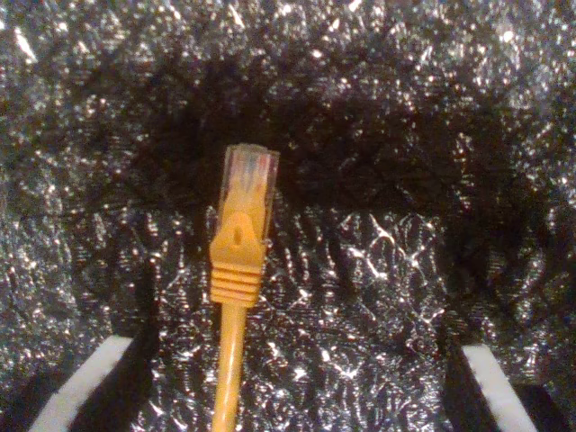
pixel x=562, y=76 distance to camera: 0.120 m.
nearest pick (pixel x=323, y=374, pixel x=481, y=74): Pixel x=481, y=74.
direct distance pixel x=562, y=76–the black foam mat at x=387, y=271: 0.059 m.
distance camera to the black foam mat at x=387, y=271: 0.136 m.
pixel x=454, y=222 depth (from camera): 0.132 m.
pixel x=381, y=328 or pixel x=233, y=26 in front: Pixel x=233, y=26.
